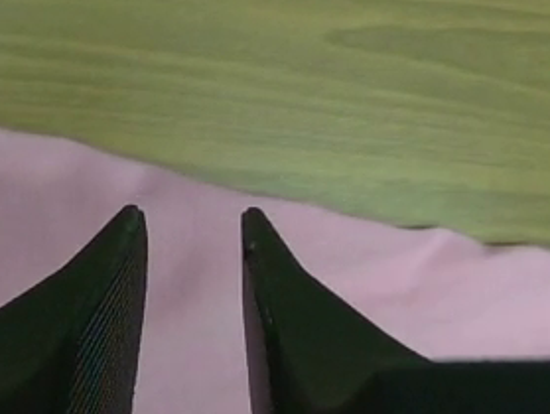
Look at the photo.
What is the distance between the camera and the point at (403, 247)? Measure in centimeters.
About 23.8 centimeters.
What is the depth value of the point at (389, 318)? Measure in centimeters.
About 23.8 centimeters.
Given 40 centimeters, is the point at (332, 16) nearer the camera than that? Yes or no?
Yes.
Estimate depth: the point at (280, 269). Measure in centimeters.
About 11.0 centimeters.
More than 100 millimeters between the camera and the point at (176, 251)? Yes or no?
Yes.
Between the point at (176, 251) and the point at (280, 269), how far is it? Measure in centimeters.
About 10.6 centimeters.
